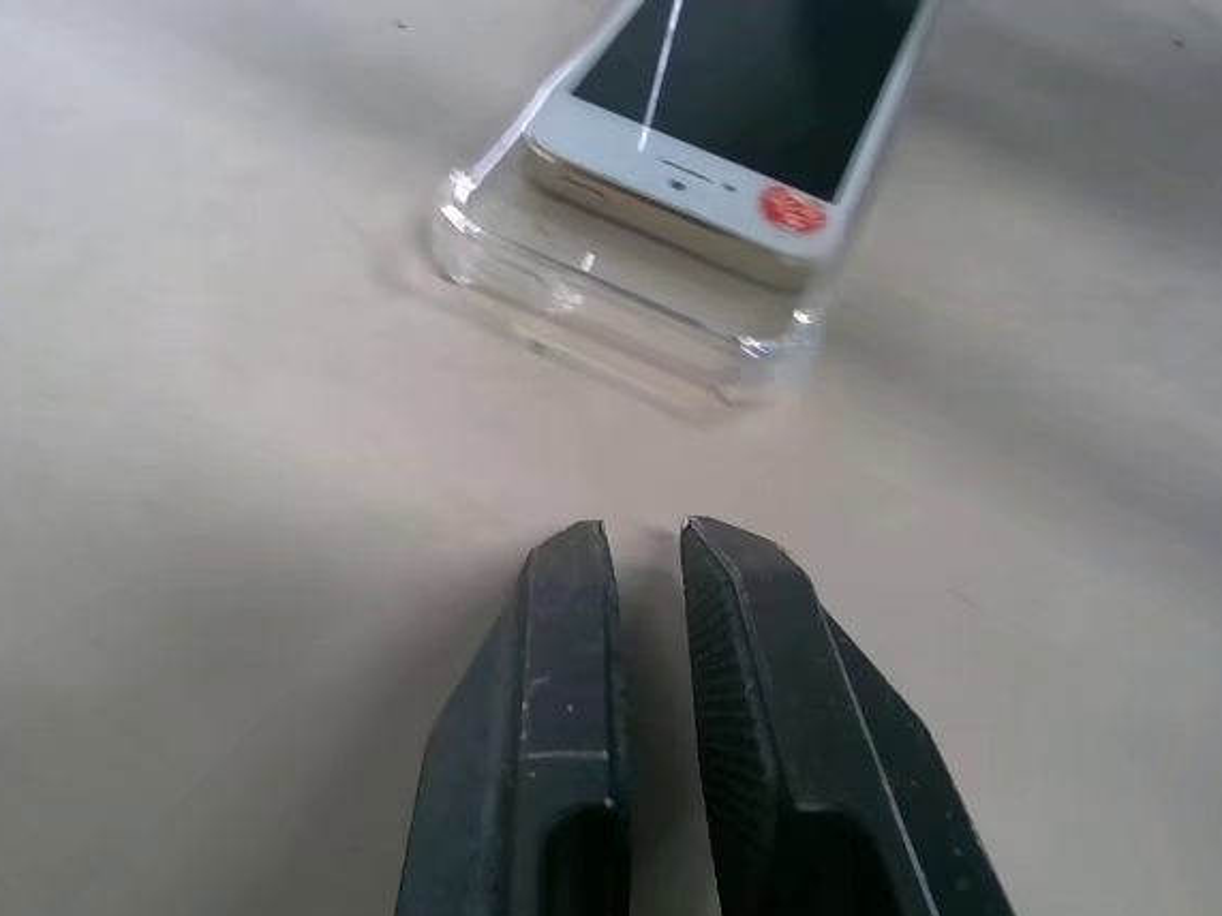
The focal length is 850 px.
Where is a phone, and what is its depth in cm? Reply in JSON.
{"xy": [724, 127], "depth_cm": 13.5}
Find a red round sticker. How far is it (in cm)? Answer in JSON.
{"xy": [786, 208], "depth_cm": 12.7}
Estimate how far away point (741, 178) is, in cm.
12.9
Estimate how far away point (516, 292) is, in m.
0.121
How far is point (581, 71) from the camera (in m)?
0.137
